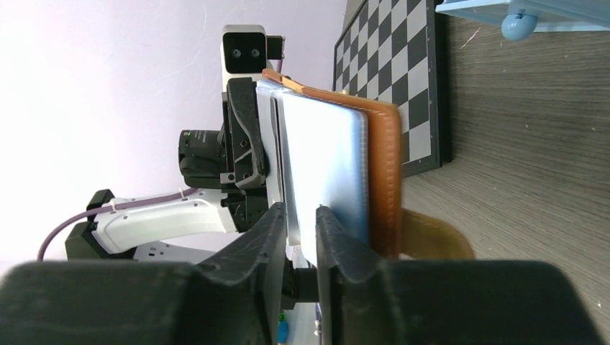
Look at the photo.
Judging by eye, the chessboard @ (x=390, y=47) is 402 millimetres from the camera.
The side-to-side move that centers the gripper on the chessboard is 112 millimetres to the right.
